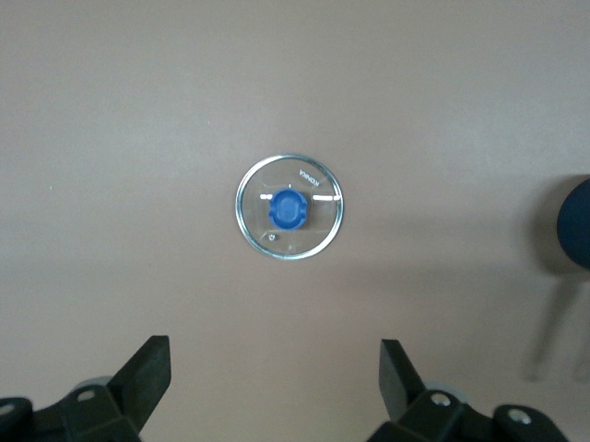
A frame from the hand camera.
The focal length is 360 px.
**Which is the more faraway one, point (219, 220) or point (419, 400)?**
point (219, 220)

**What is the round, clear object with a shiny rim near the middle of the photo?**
A glass lid

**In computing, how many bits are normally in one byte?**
Eight bits

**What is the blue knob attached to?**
The blue knob is on top of the clear glass lid.

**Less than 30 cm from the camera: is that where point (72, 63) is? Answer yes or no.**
No

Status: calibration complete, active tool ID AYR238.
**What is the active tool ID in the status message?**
The active tool ID is AYR238.

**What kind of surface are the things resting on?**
A plain, pale greyish-beige surface

